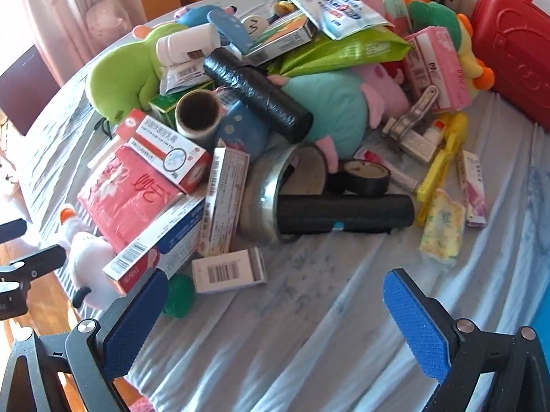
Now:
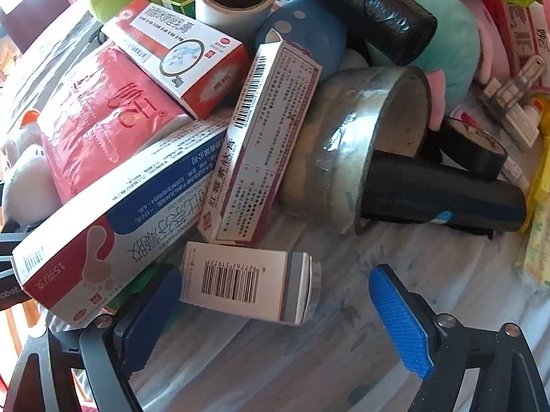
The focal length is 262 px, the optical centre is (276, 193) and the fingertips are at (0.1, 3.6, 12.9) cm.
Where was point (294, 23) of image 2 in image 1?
[235, 125]
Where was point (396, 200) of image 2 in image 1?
[305, 221]
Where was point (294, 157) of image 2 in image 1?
[242, 206]
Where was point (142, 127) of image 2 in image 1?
[159, 202]
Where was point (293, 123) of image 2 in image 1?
[239, 188]
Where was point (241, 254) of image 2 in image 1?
[225, 256]
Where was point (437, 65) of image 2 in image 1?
[325, 133]
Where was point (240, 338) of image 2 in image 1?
[227, 312]
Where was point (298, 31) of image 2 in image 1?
[238, 131]
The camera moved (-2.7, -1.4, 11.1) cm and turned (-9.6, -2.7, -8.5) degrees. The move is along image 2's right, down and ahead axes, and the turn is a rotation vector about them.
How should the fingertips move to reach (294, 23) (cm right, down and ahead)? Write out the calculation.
In image 1: (235, 125)
Lens distortion: too large to triangulate
Estimated depth ≈ 13.1 cm
Right of the camera ≈ 1.1 cm
Down from the camera ≈ -10.1 cm
Offset = (right, down, depth) − fingertips = (1.1, -10.1, 13.1) − (0.1, 3.6, 12.9) = (1.0, -13.7, 0.2) cm
If I closed now, would that point be between the fingertips? no
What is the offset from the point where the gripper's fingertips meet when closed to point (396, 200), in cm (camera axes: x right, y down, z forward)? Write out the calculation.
In image 1: (305, 221)
Lens distortion: too large to triangulate
Estimated depth ≈ 12.7 cm
Right of the camera ≈ 6.3 cm
Down from the camera ≈ 0.4 cm
Offset = (right, down, depth) − fingertips = (6.3, 0.4, 12.7) − (0.1, 3.6, 12.9) = (6.2, -3.2, -0.2) cm
If I closed now, would that point be between the fingertips? no
